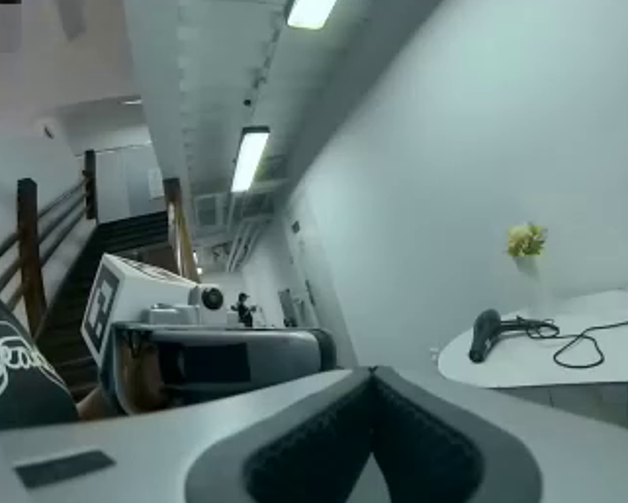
(1) Which has more distance from the camera: the spot at x=376, y=92 or the spot at x=302, y=231?
(A) the spot at x=302, y=231
(B) the spot at x=376, y=92
Solution: A
(2) Say how much deeper the spot at x=425, y=294 sits than the spot at x=482, y=57.
(A) 0.54 m
(B) 0.77 m
Solution: B
(3) Between the spot at x=370, y=353 and the spot at x=470, y=147, what's closest to the camera?
(A) the spot at x=370, y=353
(B) the spot at x=470, y=147
Solution: B
(4) Is the spot at x=274, y=255 in excess of 3 m from the lens?
(A) Yes
(B) No
Solution: A
